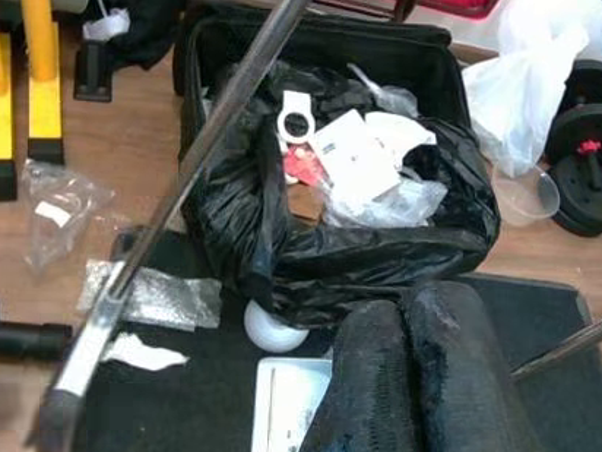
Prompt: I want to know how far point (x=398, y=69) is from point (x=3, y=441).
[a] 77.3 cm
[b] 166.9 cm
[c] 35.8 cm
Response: [a]

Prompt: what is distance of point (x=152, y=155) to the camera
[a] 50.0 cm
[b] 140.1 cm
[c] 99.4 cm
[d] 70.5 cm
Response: [c]

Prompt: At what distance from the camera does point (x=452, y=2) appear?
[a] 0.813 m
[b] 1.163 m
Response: [b]

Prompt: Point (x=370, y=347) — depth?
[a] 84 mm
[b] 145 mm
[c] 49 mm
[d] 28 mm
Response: [a]

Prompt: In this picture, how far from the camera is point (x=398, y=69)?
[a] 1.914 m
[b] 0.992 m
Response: [b]

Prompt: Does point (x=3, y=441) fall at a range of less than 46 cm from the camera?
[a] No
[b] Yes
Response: [a]

